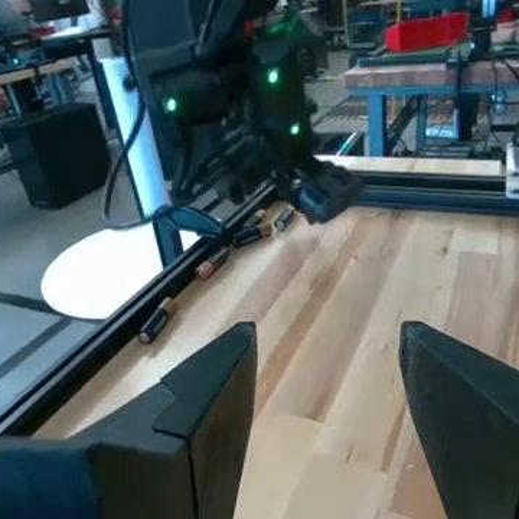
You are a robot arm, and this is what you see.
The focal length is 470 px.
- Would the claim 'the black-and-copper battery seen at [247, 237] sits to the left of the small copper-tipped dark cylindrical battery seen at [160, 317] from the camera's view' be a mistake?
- Yes.
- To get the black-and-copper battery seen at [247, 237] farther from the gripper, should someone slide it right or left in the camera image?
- Left.
